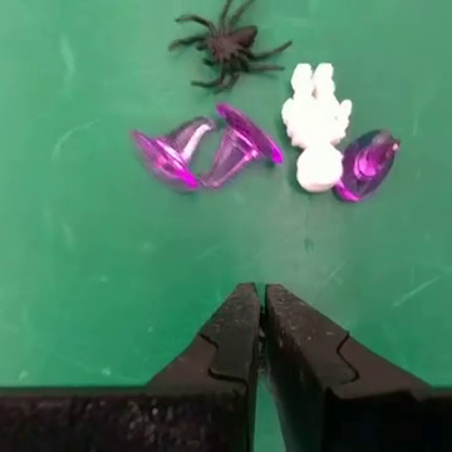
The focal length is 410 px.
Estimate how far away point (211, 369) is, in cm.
6.2
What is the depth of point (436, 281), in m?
0.120
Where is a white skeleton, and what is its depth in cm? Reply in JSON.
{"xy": [314, 112], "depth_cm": 11.5}
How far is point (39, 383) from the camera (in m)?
0.114
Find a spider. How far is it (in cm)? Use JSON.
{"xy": [227, 42], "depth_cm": 12.1}
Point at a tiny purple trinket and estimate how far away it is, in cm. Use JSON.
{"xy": [369, 152], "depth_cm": 12.0}
